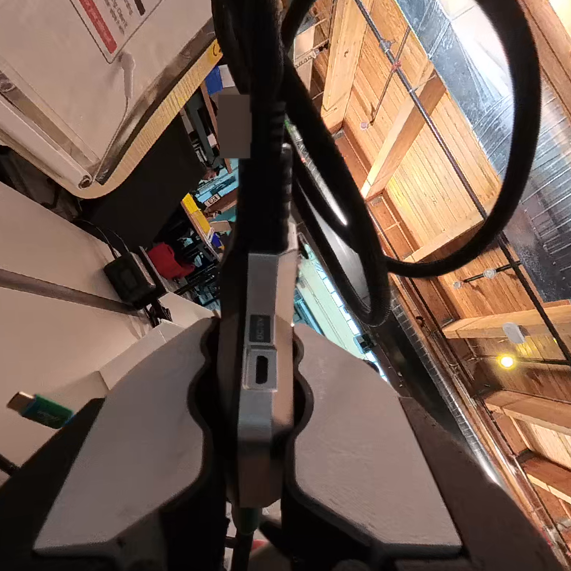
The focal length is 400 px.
From where the picture was taken, the spot at pixel (56, 74) is about 10.4 inches away.
The segment joining the spot at pixel (240, 428) and the spot at pixel (110, 41) has a length of 11.8 inches.
The scene depth at the spot at pixel (546, 268) is 106.8 inches.
Measured from the camera, the spot at pixel (240, 428) is 3.2 inches away.
The distance between the camera and the spot at pixel (69, 137) comes out to 11.7 inches.
Of the spot at pixel (534, 565) and the spot at pixel (110, 41), the camera is farther from the spot at pixel (110, 41).
The spot at pixel (222, 367) has a depth from the camera of 3.8 inches.
